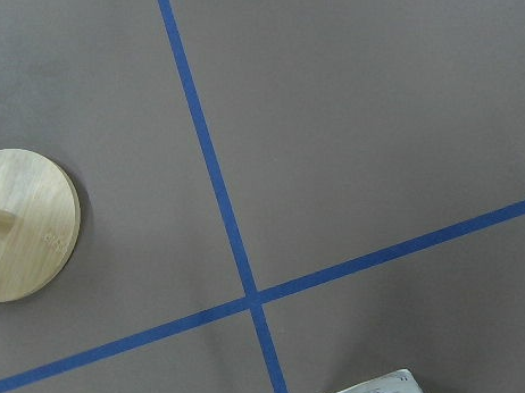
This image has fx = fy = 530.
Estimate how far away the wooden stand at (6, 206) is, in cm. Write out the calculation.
Physical size ≈ 12.7 cm
Edges: (6, 149), (6, 301)
Apparent size = 301 - 149 = 152 px
Distance from the camera = focal length * physical size / apparent size = 530 * 12.7 / 152 = 44.3 cm
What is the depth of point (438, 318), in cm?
40.3
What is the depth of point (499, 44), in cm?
44.5
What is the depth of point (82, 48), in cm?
48.2
